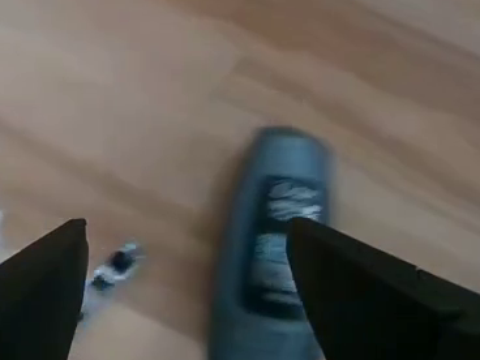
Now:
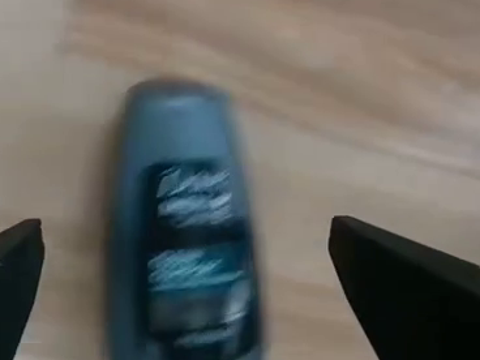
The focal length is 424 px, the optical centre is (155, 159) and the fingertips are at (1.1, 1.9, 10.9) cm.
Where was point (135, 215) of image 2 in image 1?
[252, 206]
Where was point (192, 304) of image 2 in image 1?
[279, 273]
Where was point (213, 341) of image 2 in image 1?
[290, 302]
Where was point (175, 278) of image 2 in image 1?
[273, 252]
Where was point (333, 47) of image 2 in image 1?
[411, 125]
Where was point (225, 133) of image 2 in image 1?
[322, 167]
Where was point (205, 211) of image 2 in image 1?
[301, 213]
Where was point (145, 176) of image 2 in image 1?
[263, 182]
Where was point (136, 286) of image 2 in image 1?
[246, 251]
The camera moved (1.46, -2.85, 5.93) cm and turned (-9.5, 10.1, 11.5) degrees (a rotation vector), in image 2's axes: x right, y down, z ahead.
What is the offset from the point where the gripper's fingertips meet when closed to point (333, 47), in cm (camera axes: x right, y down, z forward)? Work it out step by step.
Same point in image 1: (411, 125)
Lens distortion: small
Without the rotation = (411, 125) rotated by (9.5, -10.1, -11.5) degrees = (307, 17)
Shift in y = 17 - 47 = -30 px
Pixels from centre = 17 - 159 = -142 px
Depth = (focal length × move down - pixels from centre × move ahead) / shift = (424 × (-2.85) - (-142) × 5.93) / (-30) = (-1208.4 - (-842.06)) / (-30) = -366.34 / (-30) = 12.2 cm
Right of the camera = (x - centre x) × depth / focal length = (333 - 155) × 12.2 / 424 = 5.1 cm
Down from the camera = (y - centre y) × depth / focal length = (47 - 159) × 12.2 / 424 = -3.2 cm
From the fingertips = (right, down, depth) - fingertips = (5.1, -3.2, 12.2) - (1.1, 1.9, 10.9) = (4.0, -5.1, 1.3) cm
Between the fingers? no
